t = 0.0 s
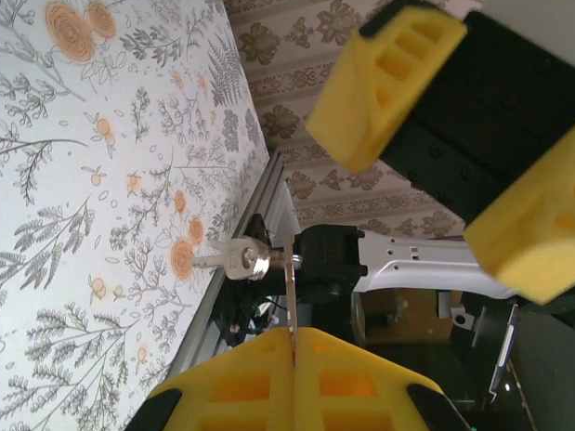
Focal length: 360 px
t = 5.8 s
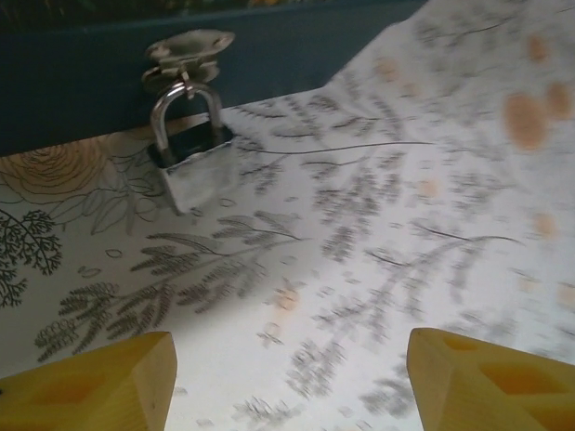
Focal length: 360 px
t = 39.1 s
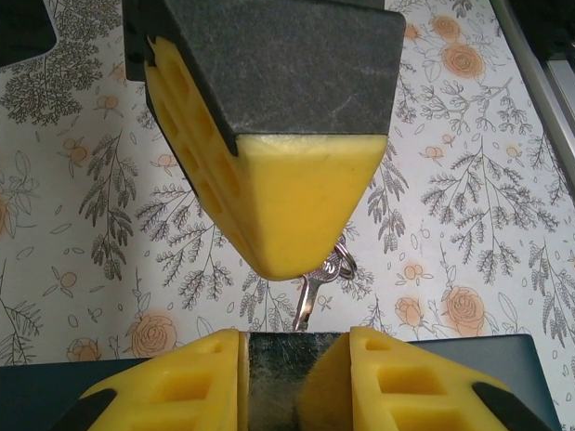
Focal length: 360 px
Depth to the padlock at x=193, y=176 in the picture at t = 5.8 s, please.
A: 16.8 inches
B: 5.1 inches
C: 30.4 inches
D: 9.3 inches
B

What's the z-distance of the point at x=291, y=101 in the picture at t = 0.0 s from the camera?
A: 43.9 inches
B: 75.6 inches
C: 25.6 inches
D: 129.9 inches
C

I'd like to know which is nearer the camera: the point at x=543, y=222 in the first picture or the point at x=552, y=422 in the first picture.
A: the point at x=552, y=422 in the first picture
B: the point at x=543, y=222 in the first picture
B

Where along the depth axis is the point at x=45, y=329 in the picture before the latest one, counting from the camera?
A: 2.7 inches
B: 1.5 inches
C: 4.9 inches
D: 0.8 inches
C

